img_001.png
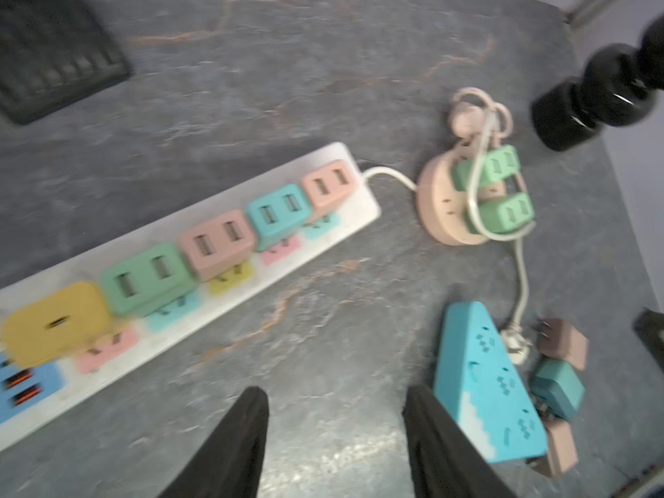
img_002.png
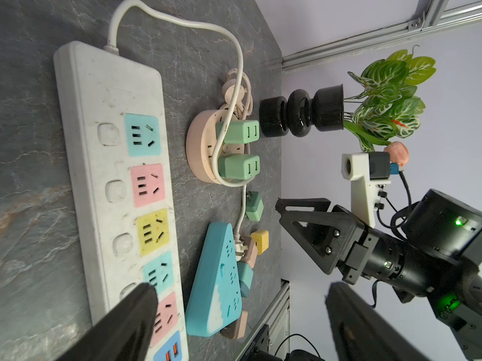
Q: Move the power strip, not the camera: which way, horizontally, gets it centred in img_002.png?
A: Right.
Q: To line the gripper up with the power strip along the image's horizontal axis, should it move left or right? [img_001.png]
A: Left.
